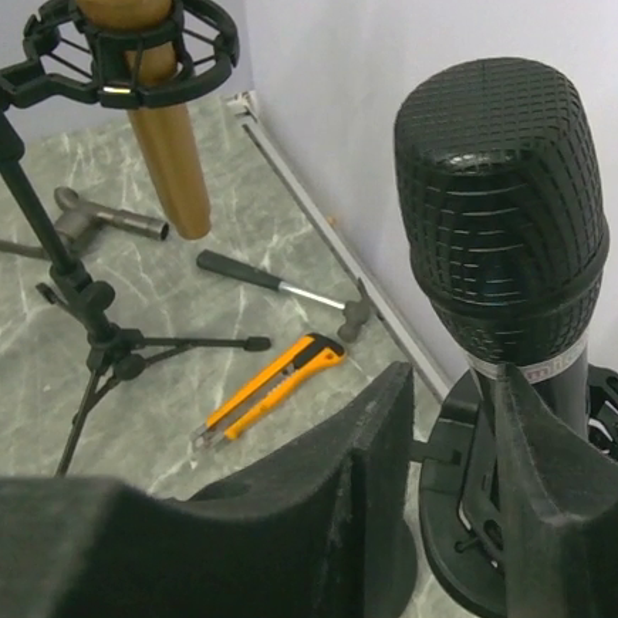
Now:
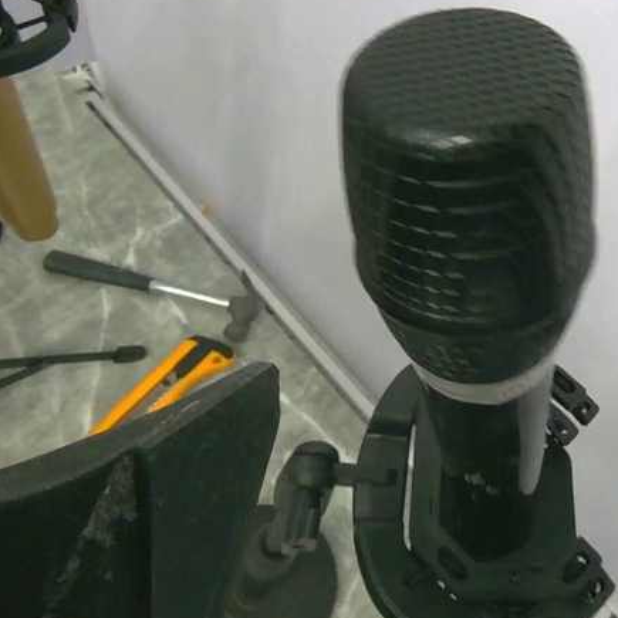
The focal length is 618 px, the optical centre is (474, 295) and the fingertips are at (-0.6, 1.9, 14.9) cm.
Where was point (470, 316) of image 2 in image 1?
[487, 299]
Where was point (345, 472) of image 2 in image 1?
[417, 449]
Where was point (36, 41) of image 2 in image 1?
[207, 75]
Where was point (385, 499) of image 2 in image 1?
[448, 475]
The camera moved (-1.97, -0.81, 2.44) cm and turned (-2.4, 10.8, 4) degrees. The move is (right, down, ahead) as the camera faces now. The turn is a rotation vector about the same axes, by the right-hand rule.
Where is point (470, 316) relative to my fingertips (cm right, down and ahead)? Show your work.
Same point in image 1: (487, 299)
Lens distortion: small
Without the rotation = (487, 299) rotated by (2.4, -10.8, -4) degrees = (369, 276)
Shift in x = 369 - 470 = -101 px
Pixels from centre = 369 - 474 = -105 px
Depth = (focal length × move right - pixels from centre × move ahead) / shift = (618 × (-1.97) - (-105) × 2.44) / (-101) = (-1217.46 - (-256.2)) / (-101) = -961.26 / (-101) = 9.5 cm
Right of the camera = (x - centre x) × depth / focal length = (470 - 474) × 9.5 / 618 = -0.1 cm
Down from the camera = (y - centre y) × depth / focal length = (316 - 295) × 9.5 / 618 = 0.3 cm
From the fingertips = (right, down, depth) - fingertips = (-0.1, 0.3, 9.5) - (-0.6, 1.9, 14.9) = (0.5, -1.6, -5.4) cm
Would closing now pinch that exact spot? no
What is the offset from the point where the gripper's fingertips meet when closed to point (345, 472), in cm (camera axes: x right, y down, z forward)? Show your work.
Same point in image 1: (417, 449)
Lens distortion: small
Without the rotation = (417, 449) rotated by (2.4, -10.8, -4) degrees = (308, 434)
Shift in y = 434 - 472 = -38 px
Pixels from centre = 434 - 295 = 139 px
Depth = (focal length × move down - pixels from centre × move ahead) / shift = (618 × (-0.81) - 139 × 2.44) / (-38) = (-500.58 - 339.16) / (-38) = -839.74 / (-38) = 22.1 cm
Right of the camera = (x - centre x) × depth / focal length = (345 - 474) × 22.1 / 618 = -4.6 cm
Down from the camera = (y - centre y) × depth / focal length = (472 - 295) × 22.1 / 618 = 6.3 cm
From the fingertips = (right, down, depth) - fingertips = (-4.6, 6.3, 22.1) - (-0.6, 1.9, 14.9) = (-4.0, 4.4, 7.2) cm
Would closing now pinch that exact spot? no
